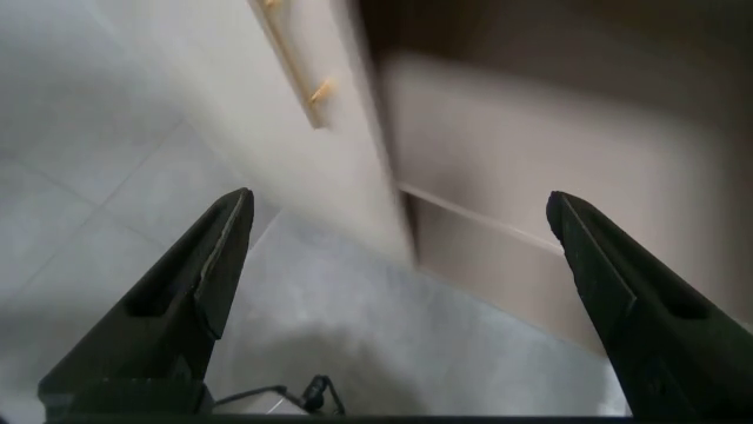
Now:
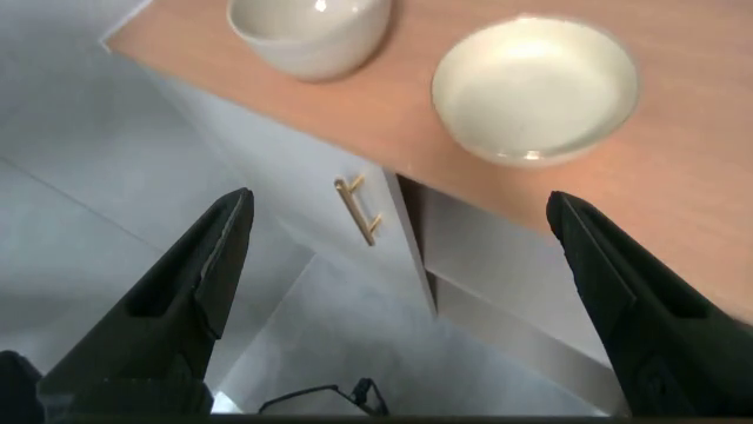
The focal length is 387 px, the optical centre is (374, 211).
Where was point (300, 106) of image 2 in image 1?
out of view
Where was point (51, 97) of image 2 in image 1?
out of view
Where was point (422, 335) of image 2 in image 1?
[403, 296]
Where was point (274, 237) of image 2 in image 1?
[229, 185]
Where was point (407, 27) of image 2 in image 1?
out of view
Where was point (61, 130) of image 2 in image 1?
out of view
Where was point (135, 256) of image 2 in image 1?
[34, 184]
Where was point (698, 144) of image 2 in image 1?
out of view
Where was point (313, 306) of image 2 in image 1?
[277, 269]
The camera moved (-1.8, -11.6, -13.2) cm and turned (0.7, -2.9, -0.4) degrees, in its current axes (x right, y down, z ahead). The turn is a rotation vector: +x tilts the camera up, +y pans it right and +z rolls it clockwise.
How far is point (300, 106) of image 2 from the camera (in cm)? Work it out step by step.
Same point in image 1: out of view, so can't triangulate
Depth by eye ≈ 33.4 cm
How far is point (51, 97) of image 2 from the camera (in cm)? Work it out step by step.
Same point in image 1: out of view, so can't triangulate
Depth by eye ≈ 45.7 cm
